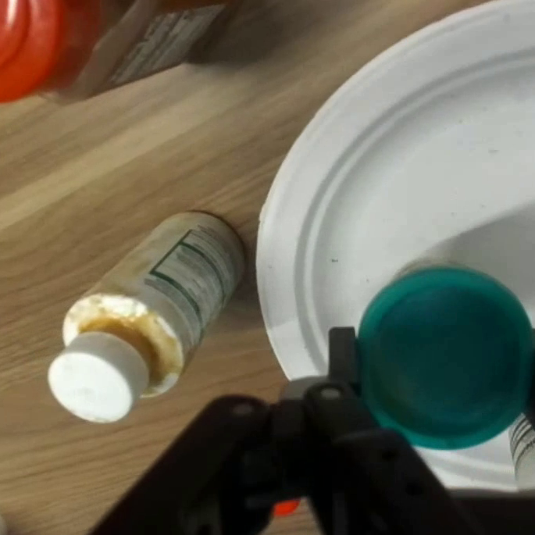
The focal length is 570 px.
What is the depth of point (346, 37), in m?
0.202
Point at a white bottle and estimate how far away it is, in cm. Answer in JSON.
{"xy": [139, 319], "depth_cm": 17.9}
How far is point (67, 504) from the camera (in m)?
0.356
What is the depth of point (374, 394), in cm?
16.4
